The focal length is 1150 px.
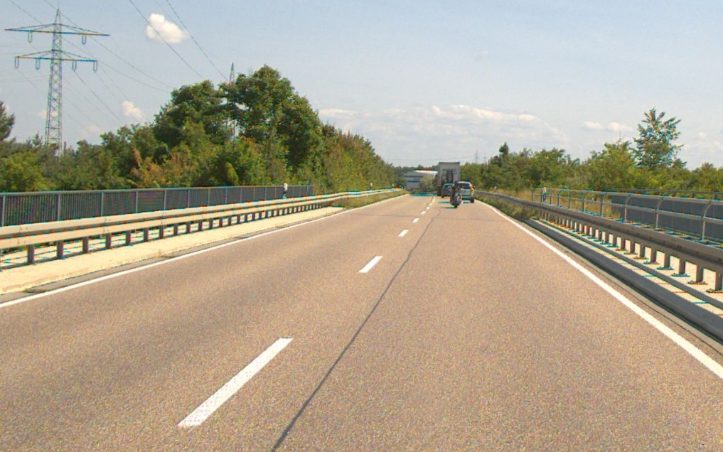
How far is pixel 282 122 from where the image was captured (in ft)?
256

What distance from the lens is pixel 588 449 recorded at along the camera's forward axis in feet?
21.3

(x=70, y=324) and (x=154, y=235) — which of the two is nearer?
(x=70, y=324)

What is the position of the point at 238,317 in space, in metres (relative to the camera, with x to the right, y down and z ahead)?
(-1.32, 0.94, 12.77)

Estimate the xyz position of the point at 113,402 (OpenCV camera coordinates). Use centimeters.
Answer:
(-165, 113, 803)

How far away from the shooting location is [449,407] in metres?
7.68

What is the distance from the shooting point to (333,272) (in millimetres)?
18610

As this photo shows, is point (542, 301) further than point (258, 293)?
No

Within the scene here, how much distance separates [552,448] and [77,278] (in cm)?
1243

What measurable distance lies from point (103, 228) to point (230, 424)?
48.4 feet

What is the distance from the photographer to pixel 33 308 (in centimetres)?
1370

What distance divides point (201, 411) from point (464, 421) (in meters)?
1.73

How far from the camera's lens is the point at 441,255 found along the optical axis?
73.1 feet

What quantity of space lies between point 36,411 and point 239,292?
747cm

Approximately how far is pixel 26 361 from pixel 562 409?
4636 millimetres

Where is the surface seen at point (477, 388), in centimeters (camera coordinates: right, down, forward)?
(84, 112, 832)

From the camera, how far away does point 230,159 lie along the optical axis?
5918 cm

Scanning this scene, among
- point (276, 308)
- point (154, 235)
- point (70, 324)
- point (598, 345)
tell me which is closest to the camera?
point (598, 345)

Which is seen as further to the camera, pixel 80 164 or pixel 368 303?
pixel 80 164

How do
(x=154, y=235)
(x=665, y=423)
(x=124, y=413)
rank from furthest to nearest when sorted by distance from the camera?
(x=154, y=235) → (x=124, y=413) → (x=665, y=423)

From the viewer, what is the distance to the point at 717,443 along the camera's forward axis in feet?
21.6

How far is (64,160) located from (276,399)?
71.8 metres

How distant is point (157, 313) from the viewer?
517 inches
